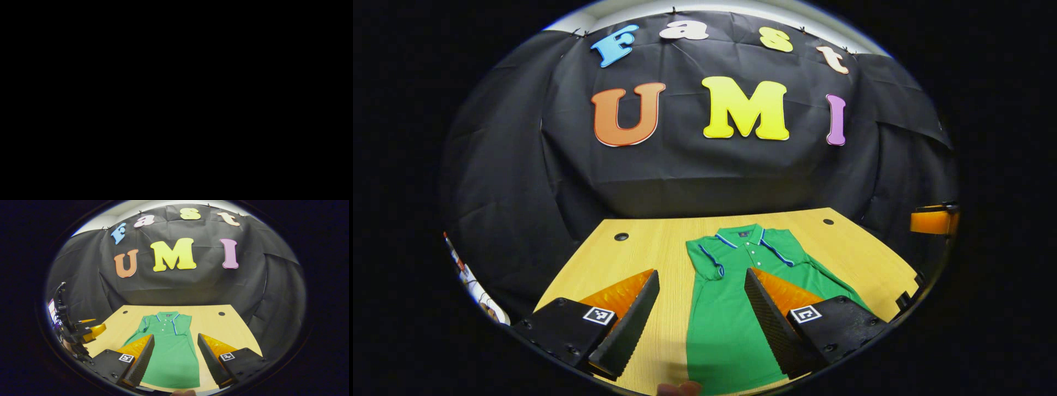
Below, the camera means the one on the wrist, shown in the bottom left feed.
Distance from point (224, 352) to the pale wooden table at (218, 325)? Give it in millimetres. 476 millimetres
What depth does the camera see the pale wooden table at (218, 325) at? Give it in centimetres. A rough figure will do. 49 centimetres
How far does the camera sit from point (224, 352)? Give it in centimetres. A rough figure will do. 7 centimetres
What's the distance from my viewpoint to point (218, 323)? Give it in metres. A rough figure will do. 0.51 metres
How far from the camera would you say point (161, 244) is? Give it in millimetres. 585 millimetres
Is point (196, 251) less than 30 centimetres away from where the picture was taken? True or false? false
